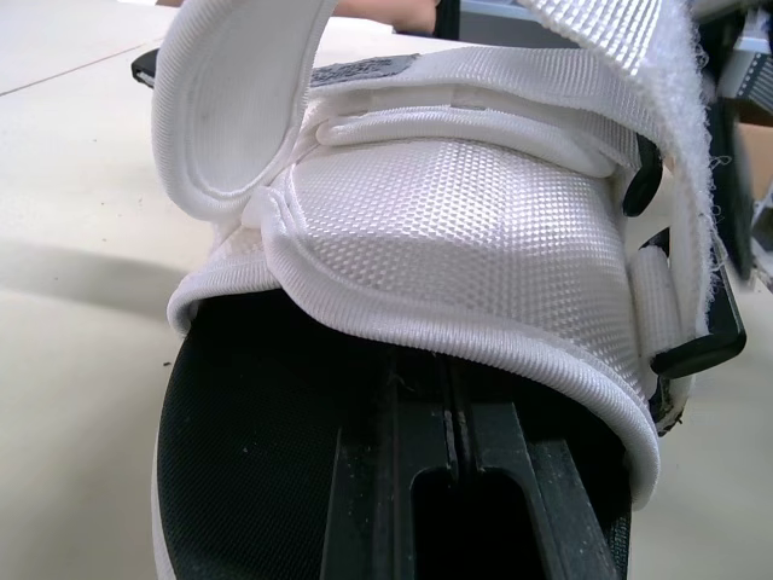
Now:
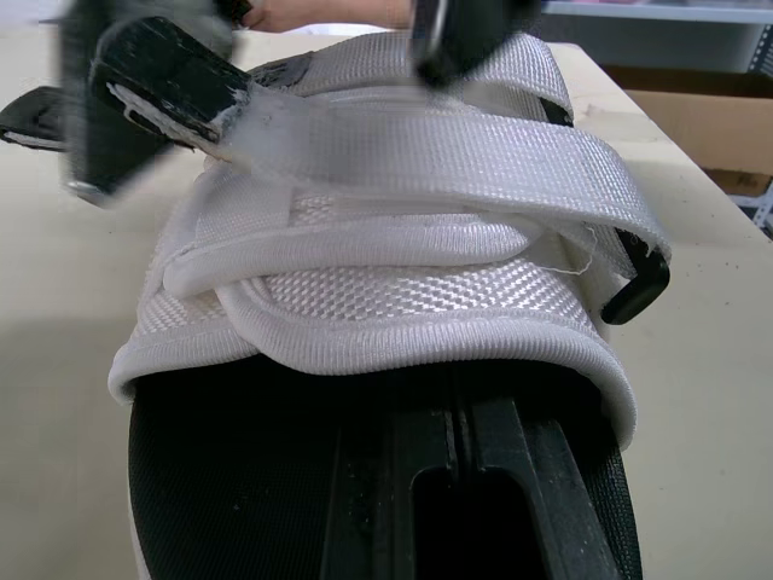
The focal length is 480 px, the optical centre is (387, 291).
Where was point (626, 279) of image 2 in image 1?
on the gripper
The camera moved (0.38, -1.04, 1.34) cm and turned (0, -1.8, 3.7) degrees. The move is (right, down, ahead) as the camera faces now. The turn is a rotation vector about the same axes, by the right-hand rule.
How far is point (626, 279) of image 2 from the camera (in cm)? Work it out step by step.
Match in image 1: it moves with the camera, so can't triangulate
Depth by eye ≈ 8.4 cm
